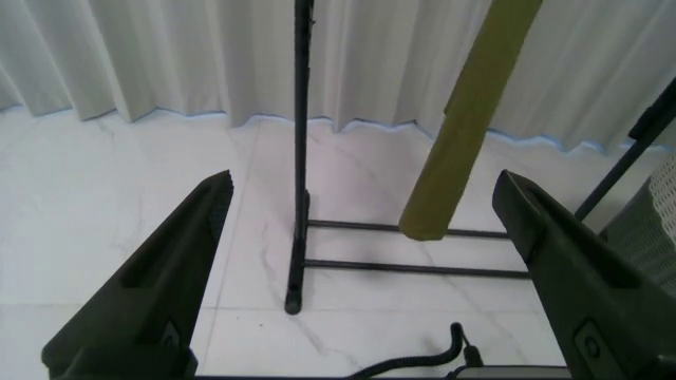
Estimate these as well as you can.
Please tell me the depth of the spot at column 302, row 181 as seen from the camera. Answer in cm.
75.4 centimeters
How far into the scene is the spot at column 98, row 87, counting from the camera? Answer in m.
1.253 meters
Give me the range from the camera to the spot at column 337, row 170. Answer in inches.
48.9 inches
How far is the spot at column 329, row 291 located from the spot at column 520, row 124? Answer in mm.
1123 millimeters
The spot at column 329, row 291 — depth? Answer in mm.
876 millimeters
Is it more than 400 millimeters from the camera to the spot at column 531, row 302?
Yes
